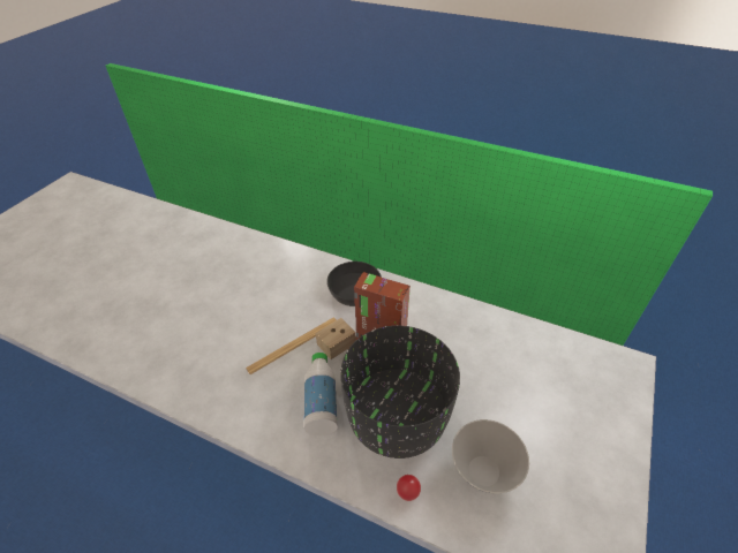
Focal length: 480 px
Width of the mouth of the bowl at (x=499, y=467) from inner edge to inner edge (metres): 0.118
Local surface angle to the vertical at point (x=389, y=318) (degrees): 0
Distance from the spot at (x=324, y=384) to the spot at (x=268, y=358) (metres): 0.162
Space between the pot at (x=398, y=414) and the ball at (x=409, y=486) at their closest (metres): 0.035
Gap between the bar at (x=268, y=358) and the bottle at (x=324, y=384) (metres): 0.062
